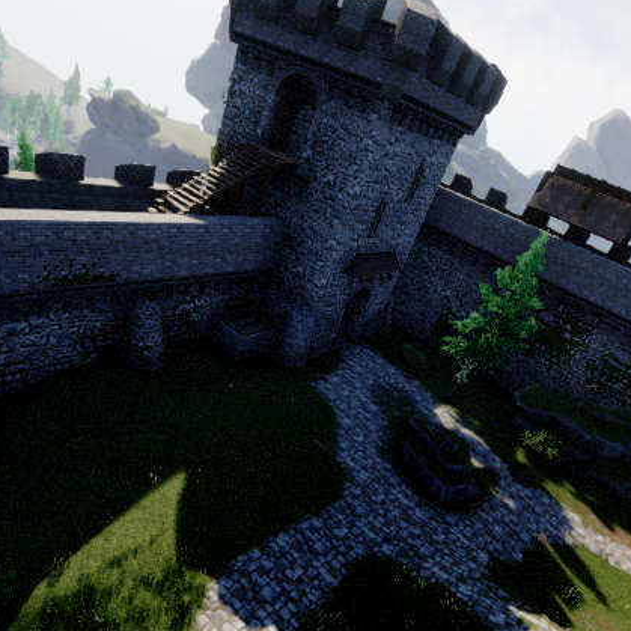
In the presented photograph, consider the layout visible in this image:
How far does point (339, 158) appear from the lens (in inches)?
977

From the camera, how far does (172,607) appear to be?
12648 millimetres

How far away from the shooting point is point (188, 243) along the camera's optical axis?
22.0 m

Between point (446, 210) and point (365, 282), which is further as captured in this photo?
point (446, 210)

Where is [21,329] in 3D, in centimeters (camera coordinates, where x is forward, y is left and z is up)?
(1804, 1107, -59)

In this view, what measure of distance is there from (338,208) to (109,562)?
18714mm

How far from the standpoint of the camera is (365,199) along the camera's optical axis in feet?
84.5

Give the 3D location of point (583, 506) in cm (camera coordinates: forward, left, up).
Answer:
(2409, -1390, -997)

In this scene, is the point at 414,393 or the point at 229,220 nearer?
the point at 229,220

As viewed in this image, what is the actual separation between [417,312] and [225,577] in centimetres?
2829

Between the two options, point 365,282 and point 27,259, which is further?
point 365,282

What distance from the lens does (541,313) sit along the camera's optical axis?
109ft

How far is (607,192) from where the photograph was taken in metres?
32.1

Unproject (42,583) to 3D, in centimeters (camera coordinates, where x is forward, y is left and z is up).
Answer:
(1283, 787, -773)

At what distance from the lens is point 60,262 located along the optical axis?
17608mm

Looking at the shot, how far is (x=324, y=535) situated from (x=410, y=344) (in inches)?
836

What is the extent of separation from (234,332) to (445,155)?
54.2 ft

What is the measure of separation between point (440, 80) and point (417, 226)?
988cm

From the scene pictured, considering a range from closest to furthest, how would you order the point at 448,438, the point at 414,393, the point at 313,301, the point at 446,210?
the point at 448,438
the point at 313,301
the point at 414,393
the point at 446,210

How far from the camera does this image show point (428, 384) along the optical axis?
100ft

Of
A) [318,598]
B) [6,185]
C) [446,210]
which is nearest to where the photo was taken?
[318,598]

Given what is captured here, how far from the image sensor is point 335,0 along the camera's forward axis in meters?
23.9

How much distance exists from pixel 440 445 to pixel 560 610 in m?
7.86
